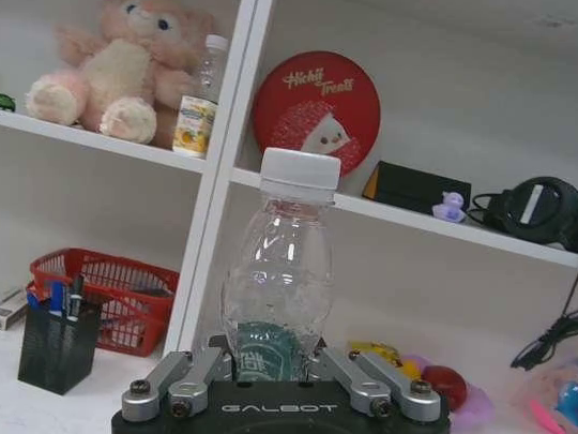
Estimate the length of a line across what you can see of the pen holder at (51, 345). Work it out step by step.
True size: about 9.5 cm
Opposite edges: (22, 341), (93, 352)
Size in the image = sqrt((93 - 22)^2 + (352 - 341)^2) = 72 px
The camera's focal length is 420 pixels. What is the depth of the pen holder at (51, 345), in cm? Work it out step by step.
Distance from the camera = focal length * true size / size in the image = 420 * 9.5 / 72 = 55.4 cm
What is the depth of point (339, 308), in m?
0.849
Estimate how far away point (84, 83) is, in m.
0.632
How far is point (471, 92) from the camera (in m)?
0.763
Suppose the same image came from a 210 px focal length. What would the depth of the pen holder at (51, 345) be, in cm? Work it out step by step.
Distance from the camera = focal length * true size / size in the image = 210 * 9.5 / 72 = 27.7 cm
